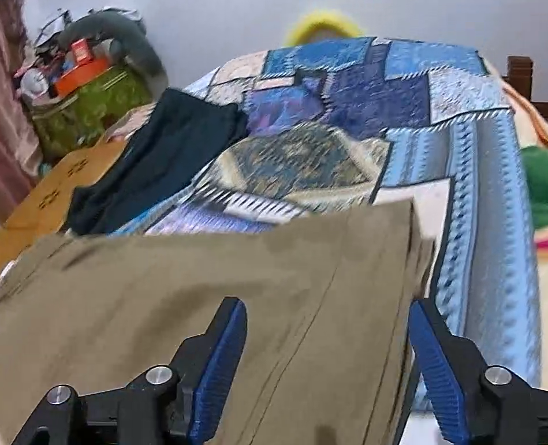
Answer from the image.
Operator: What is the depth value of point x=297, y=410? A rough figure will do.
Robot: I'd say 19 cm.
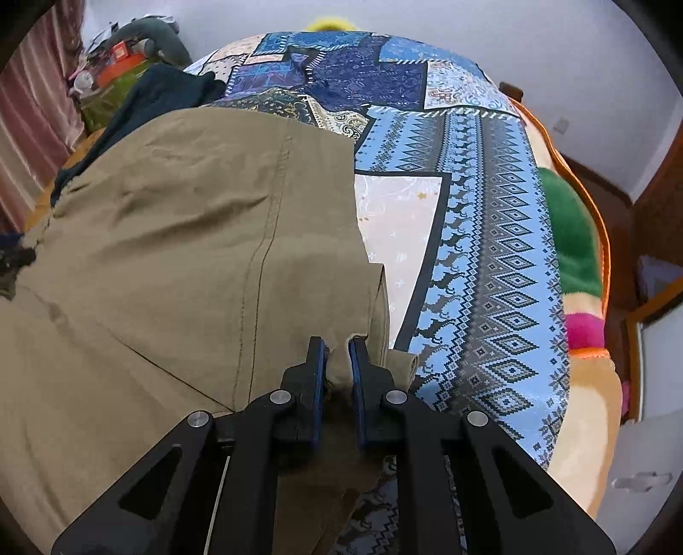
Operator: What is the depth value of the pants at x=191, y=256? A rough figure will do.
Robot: I'd say 14 cm.
